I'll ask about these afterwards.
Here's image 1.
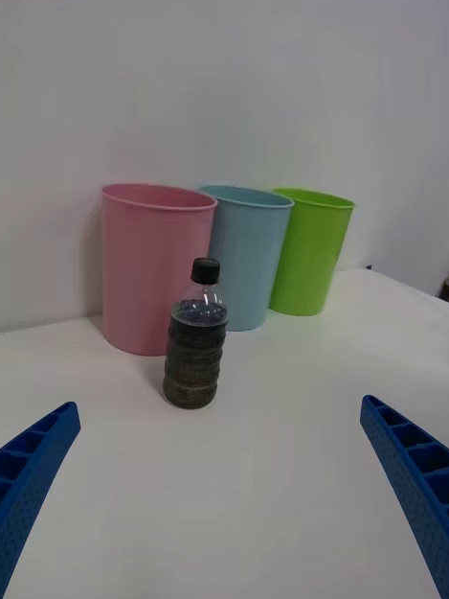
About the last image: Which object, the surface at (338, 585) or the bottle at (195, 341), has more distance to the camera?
That would be the bottle at (195, 341).
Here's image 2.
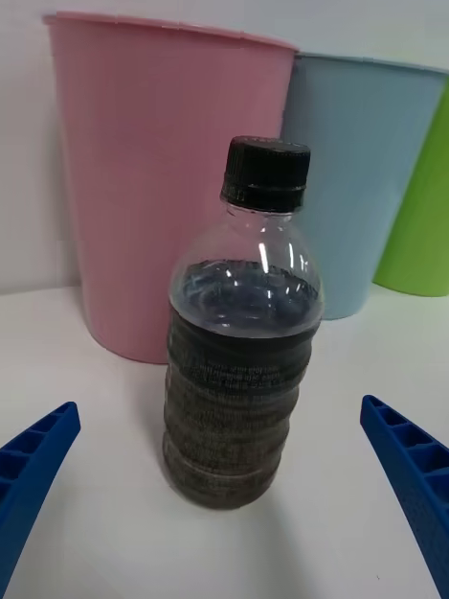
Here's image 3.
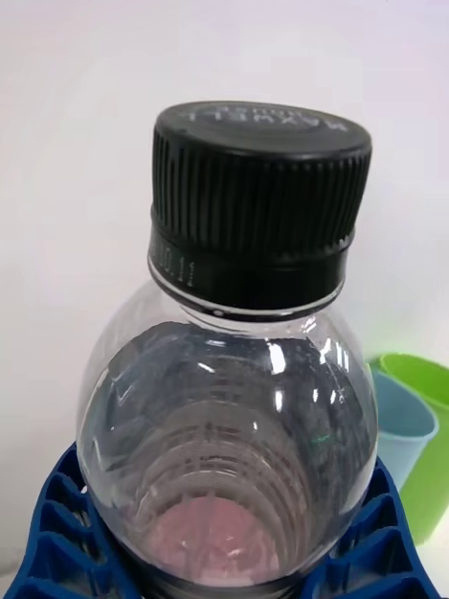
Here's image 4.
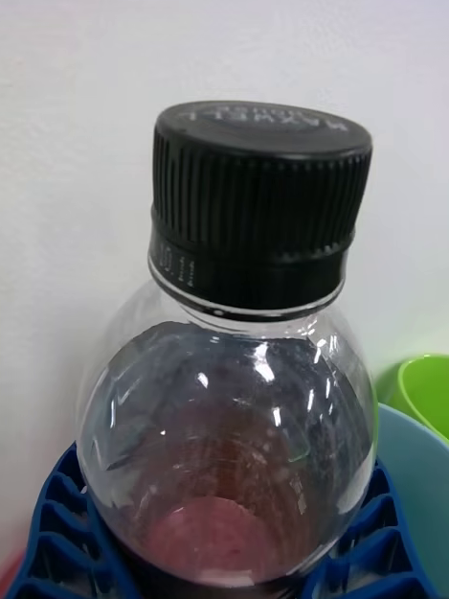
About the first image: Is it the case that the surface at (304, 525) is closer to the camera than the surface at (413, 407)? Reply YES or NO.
YES
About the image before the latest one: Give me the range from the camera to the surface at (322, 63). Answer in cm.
It's 34.7 cm away.
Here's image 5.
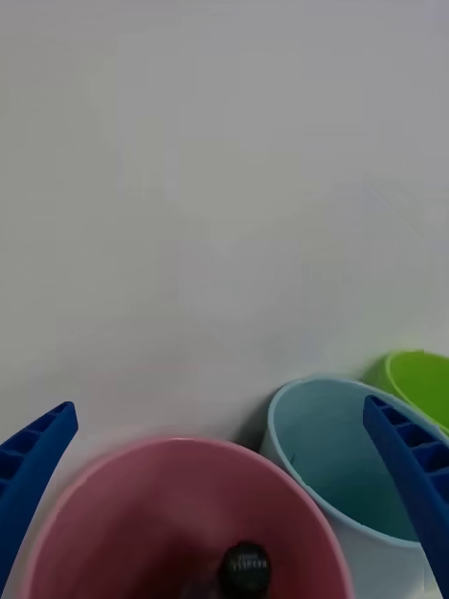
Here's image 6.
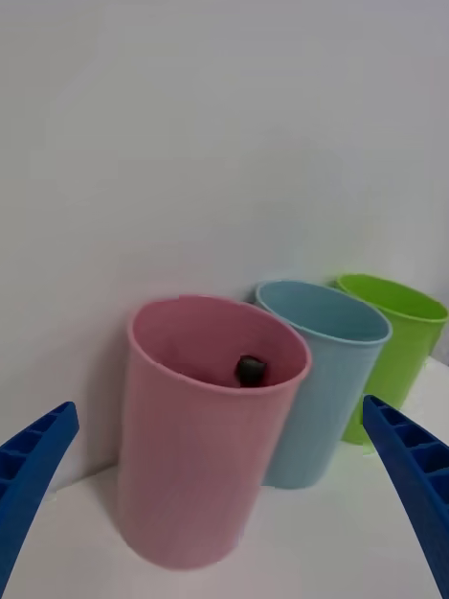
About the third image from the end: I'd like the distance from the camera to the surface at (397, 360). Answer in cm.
Close to 38.0 cm.
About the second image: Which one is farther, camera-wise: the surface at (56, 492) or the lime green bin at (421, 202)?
The lime green bin at (421, 202), by depth.
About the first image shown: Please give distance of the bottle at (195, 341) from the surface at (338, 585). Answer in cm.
I get 25.0 cm.
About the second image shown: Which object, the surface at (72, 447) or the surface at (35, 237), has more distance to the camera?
Looks like the surface at (35, 237).
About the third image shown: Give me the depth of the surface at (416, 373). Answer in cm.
Roughly 59.2 cm.
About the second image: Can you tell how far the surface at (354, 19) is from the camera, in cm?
It's about 39.1 cm away.
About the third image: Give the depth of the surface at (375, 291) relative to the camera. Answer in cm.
The camera is 50.7 cm from the surface at (375, 291).
